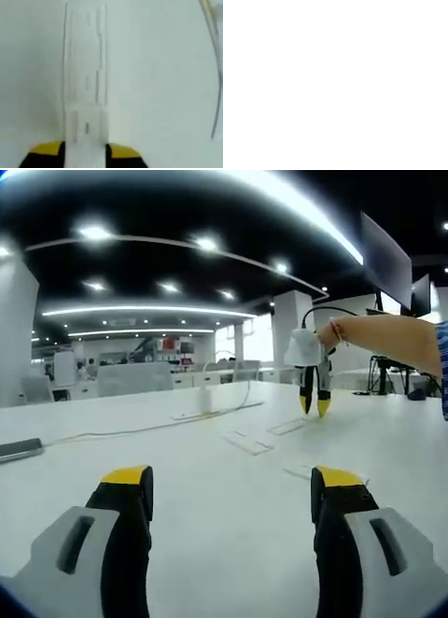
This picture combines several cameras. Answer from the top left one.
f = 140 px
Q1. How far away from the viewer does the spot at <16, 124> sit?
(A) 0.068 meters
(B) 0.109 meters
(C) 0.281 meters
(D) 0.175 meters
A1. B

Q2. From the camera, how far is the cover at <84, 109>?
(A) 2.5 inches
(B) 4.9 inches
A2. B

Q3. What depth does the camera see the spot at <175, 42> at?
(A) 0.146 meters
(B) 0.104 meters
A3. A

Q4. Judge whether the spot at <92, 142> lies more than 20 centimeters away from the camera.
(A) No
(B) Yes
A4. A

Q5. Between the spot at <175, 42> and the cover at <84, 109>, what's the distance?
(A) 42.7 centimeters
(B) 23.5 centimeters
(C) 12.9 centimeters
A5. C

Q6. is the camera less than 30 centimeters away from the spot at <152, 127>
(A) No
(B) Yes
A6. B

